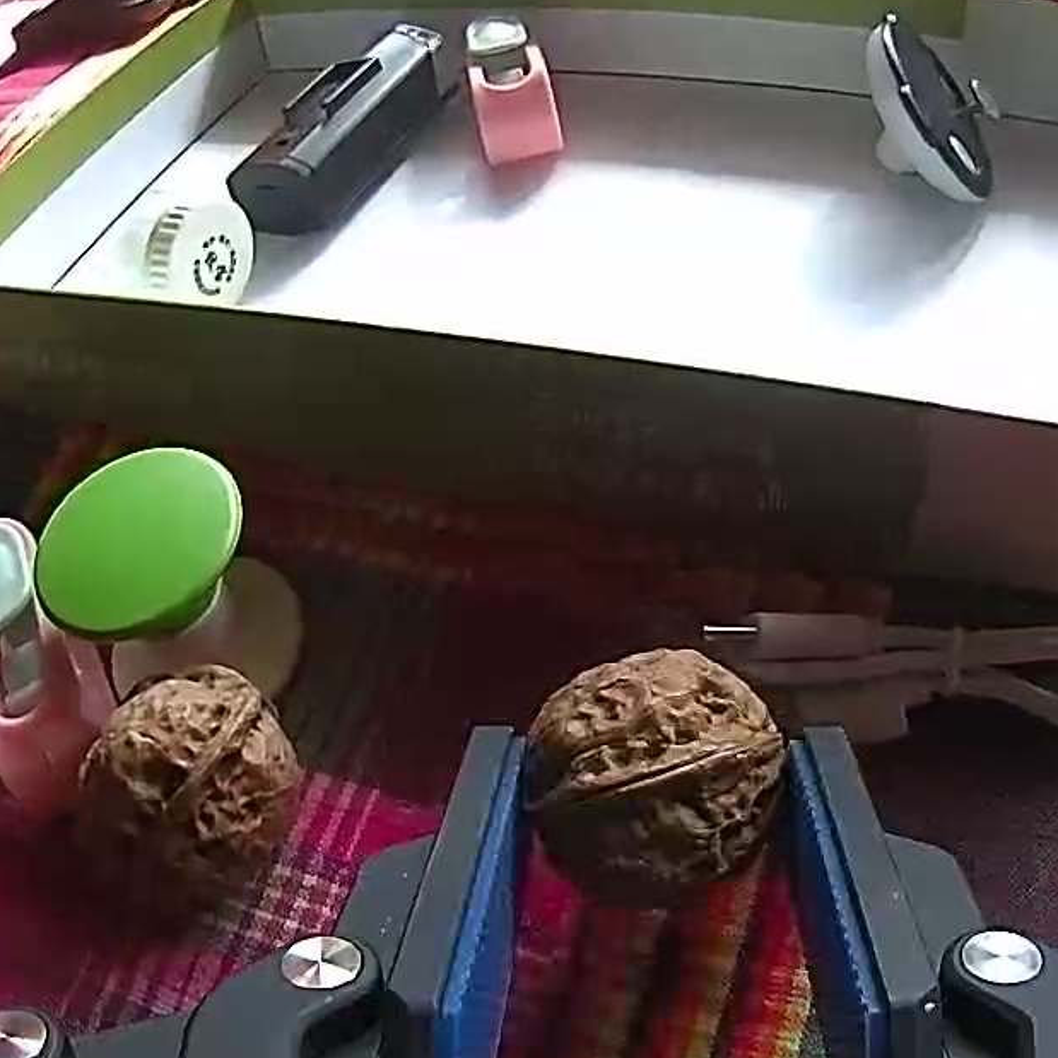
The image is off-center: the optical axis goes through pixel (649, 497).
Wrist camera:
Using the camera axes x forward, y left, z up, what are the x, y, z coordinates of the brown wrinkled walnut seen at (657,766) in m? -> (0.107, -0.001, -0.028)
